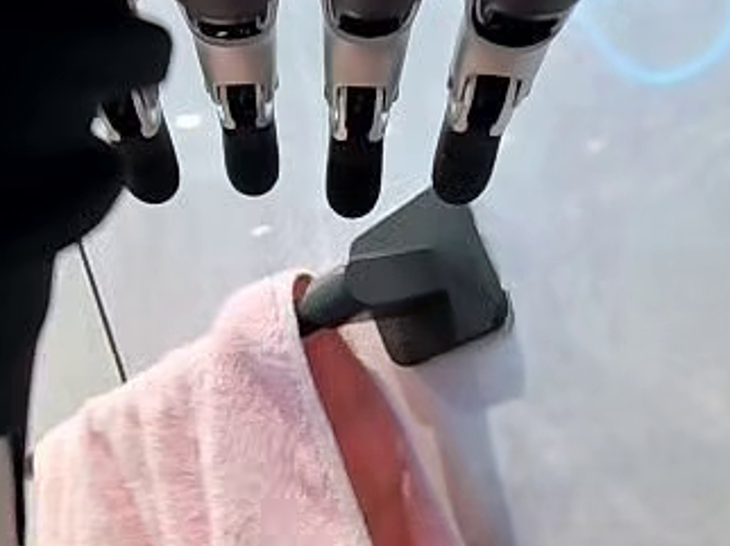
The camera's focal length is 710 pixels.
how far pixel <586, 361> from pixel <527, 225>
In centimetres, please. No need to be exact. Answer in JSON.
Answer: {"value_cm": 6}
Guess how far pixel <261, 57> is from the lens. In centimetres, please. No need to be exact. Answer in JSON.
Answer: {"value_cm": 16}
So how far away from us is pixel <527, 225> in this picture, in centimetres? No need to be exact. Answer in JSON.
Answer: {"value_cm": 32}
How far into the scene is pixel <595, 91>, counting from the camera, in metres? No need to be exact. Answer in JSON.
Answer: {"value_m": 0.30}
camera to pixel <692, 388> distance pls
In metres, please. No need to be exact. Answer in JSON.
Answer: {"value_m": 0.27}
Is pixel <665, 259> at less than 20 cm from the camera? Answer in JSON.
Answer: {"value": false}
